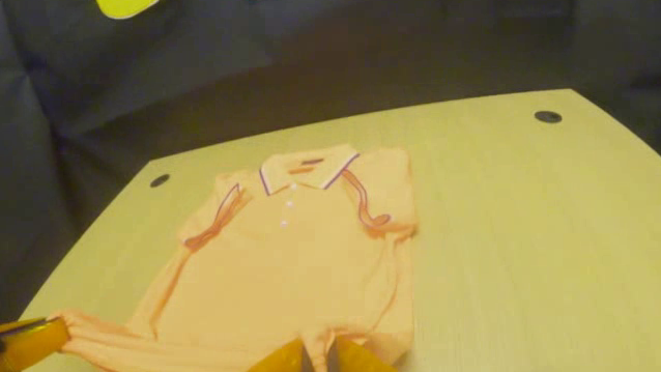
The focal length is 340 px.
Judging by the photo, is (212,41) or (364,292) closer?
(364,292)

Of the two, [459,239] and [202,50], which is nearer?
[459,239]

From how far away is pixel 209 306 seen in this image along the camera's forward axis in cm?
34.5

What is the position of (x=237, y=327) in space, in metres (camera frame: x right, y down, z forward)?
(-0.098, 0.171, 0.313)

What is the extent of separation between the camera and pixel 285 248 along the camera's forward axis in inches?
16.00

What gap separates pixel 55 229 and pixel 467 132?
1175 mm

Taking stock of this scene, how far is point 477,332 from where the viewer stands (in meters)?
0.25

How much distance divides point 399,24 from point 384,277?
0.52 meters

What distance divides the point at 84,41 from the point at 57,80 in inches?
7.11

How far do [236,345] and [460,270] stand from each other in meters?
0.25

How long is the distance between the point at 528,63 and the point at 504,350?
0.63m

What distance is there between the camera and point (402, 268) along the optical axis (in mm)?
334

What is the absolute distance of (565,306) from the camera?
0.773 feet

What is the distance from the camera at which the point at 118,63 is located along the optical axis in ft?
2.17

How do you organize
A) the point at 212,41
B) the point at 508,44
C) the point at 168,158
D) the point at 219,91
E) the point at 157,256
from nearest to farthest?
the point at 157,256, the point at 508,44, the point at 212,41, the point at 219,91, the point at 168,158

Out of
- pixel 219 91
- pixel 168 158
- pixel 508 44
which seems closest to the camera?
pixel 508 44

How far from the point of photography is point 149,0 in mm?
556

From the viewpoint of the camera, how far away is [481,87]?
24.80 inches

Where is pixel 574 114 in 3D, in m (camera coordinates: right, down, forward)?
(0.480, -0.165, 0.508)

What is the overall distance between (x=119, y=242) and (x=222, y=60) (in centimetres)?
47.3

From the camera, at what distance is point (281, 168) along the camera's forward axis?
57.1 cm

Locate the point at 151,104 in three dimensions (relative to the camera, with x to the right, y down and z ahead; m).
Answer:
(-0.443, -0.238, 0.721)

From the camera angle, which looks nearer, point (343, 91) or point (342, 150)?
point (342, 150)
